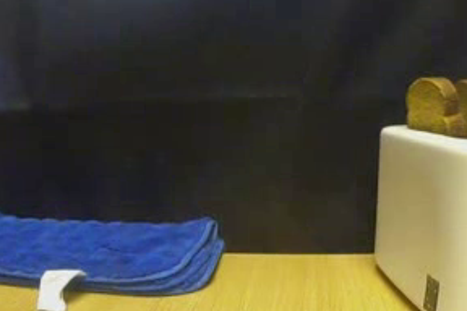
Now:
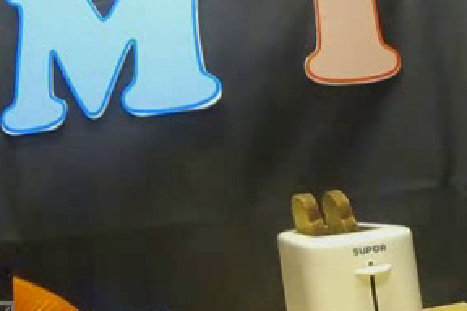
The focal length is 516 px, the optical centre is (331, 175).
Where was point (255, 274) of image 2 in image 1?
[335, 180]
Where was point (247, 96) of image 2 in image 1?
out of view
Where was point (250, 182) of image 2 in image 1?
[343, 58]
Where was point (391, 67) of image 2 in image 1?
out of view
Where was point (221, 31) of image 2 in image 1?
out of view
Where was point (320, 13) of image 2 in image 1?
out of view
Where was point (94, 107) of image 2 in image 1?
out of view
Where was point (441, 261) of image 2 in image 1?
out of view
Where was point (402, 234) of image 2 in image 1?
out of view
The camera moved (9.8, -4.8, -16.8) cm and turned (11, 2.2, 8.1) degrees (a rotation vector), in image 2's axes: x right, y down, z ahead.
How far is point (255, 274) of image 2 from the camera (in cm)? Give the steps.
Match in image 1: (335, 180)
Lens distortion: too large to triangulate
Depth by eye ≈ 72.8 cm
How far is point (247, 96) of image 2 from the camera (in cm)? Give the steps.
Match in image 1: out of view, so can't triangulate
Depth by eye ≈ 75.3 cm
